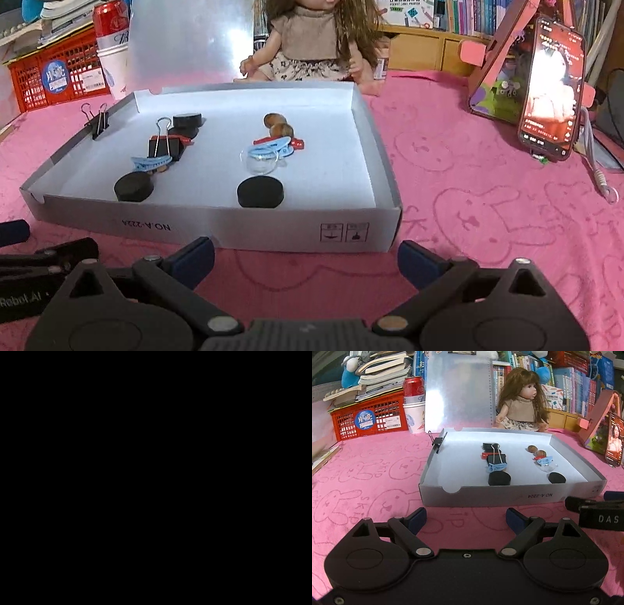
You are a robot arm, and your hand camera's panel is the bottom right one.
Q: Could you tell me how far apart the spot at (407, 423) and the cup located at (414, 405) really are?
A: Roughly 6.9 cm.
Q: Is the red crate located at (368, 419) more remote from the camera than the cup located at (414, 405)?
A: Yes.
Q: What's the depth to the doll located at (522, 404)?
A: About 40.6 cm from the camera.
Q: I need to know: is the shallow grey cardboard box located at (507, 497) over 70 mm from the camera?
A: Yes.
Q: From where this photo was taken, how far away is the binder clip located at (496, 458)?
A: Maybe 25.4 cm.
